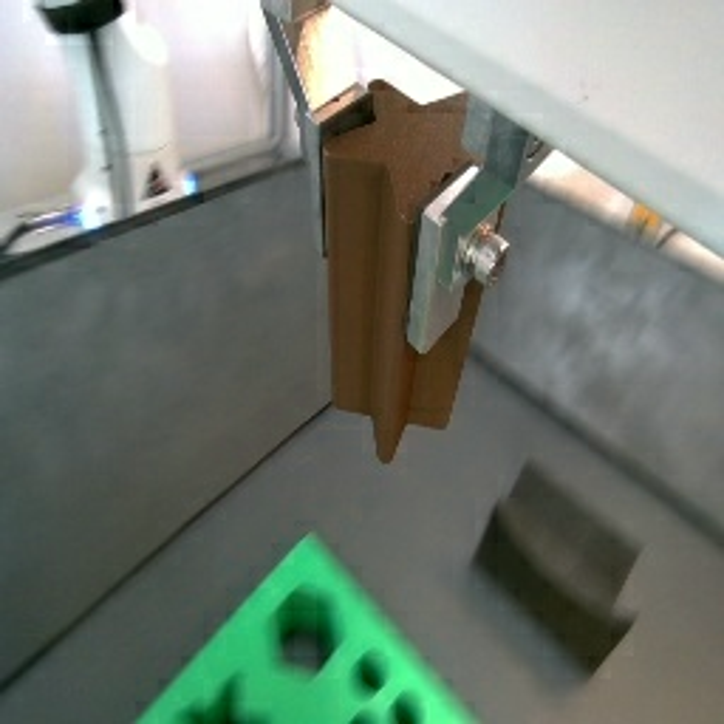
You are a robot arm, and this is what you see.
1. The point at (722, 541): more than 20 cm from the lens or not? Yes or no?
yes
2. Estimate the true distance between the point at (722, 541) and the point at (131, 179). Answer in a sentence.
It's about 76 cm.
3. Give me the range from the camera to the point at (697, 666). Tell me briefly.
Roughly 40 cm from the viewpoint.
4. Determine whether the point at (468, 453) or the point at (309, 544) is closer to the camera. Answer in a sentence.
That would be the point at (309, 544).
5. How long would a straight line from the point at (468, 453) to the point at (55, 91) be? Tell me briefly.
76 cm
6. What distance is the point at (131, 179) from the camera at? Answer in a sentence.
The camera is 55 cm from the point at (131, 179).
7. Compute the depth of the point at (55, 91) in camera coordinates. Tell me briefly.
Somewhere near 70 cm.
